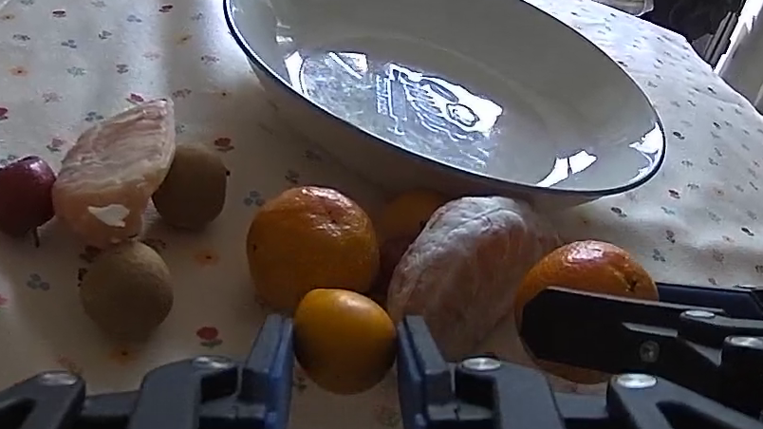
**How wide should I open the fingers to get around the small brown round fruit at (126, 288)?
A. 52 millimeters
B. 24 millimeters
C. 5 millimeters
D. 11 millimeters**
B.

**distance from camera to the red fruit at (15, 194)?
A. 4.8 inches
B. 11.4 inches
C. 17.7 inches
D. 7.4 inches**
D.

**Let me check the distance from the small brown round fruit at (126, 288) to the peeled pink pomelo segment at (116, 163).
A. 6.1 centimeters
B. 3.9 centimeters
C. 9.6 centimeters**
B.

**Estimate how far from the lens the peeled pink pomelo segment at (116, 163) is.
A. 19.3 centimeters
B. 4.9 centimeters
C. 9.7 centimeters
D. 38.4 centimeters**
A.

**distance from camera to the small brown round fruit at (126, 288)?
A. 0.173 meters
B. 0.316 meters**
A.

